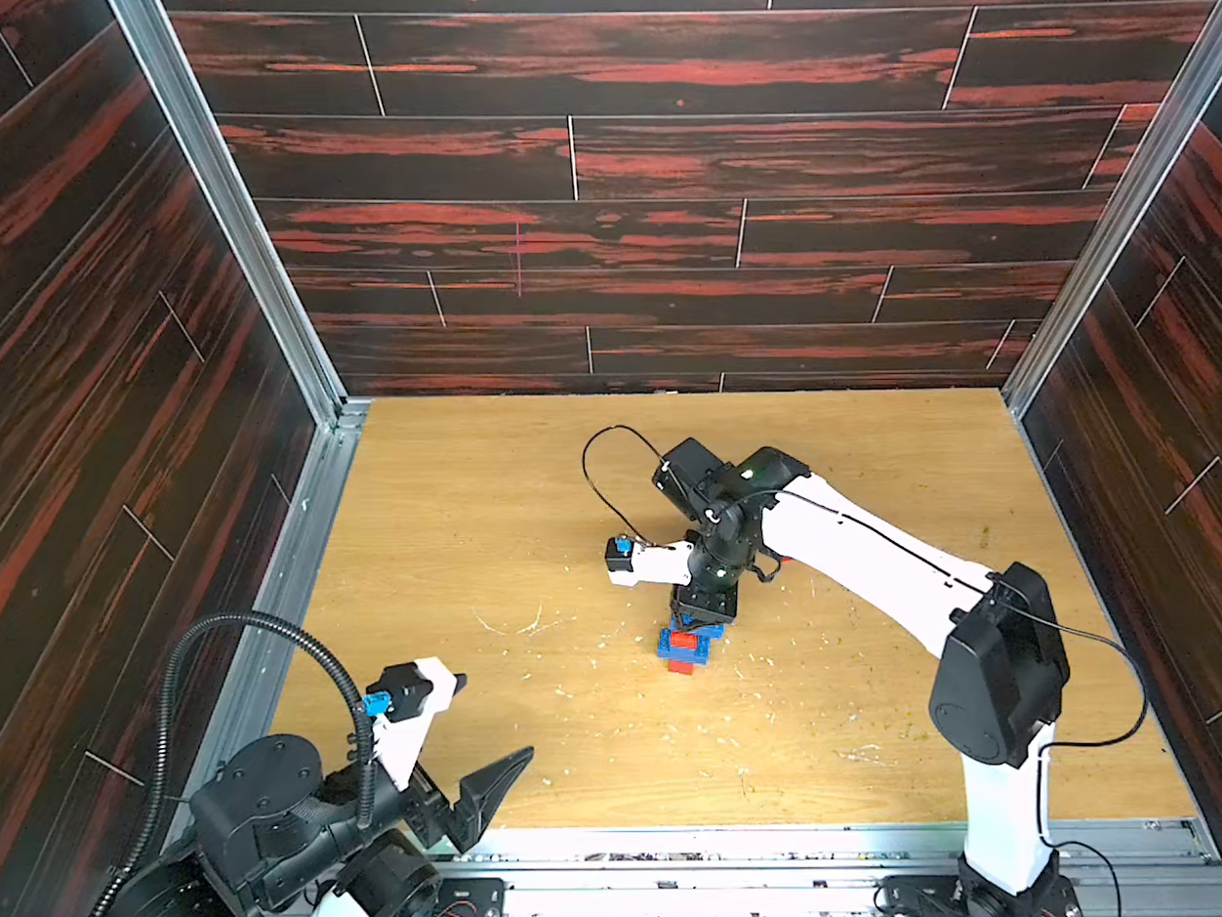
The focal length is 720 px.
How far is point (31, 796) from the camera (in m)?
0.65
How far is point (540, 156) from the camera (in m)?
0.90
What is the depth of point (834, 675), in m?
0.93
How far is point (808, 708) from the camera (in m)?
0.90
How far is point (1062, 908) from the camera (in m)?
0.75
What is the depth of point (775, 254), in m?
1.02
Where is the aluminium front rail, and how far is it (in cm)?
(592, 910), 76.6 cm
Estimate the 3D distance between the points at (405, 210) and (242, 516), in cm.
47.8
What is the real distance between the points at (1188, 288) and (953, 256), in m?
0.29
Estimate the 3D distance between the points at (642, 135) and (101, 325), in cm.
63.7
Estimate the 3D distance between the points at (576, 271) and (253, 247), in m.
0.45
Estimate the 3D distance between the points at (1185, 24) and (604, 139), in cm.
67.0
